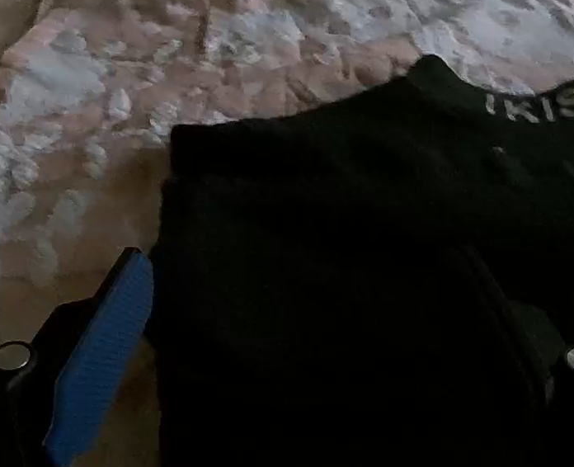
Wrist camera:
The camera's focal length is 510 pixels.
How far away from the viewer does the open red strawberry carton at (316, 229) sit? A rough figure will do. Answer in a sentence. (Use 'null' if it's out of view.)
null
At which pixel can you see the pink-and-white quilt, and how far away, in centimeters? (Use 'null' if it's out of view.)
(214, 19), 37 centimetres
